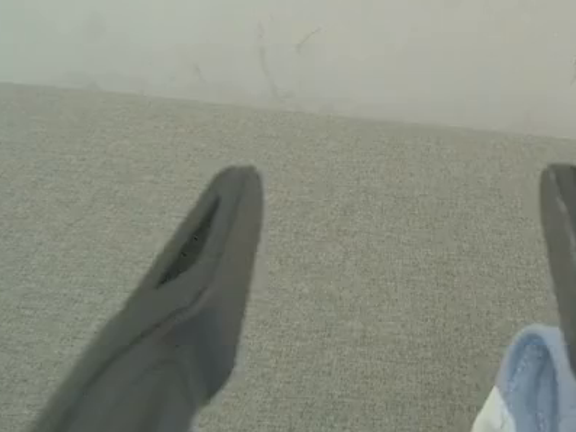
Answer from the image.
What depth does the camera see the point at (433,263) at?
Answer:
Approximately 33.7 cm.
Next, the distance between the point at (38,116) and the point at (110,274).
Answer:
Approximately 18.3 cm.
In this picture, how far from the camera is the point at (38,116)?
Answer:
Approximately 47.9 cm.
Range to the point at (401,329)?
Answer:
Approximately 30.3 cm.
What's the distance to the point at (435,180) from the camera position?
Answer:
Approximately 40.4 cm.
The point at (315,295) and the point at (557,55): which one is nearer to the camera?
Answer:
The point at (315,295).
